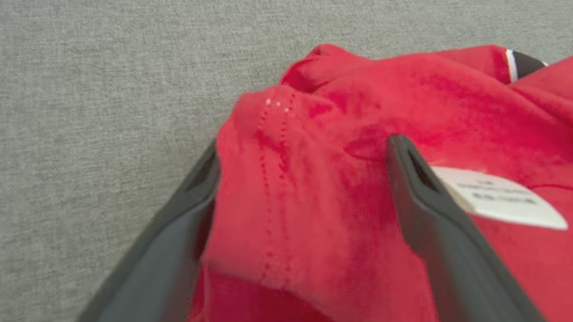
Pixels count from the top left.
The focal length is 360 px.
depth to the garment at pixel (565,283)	10.5 cm
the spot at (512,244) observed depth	10.6 cm
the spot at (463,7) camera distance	19.9 cm
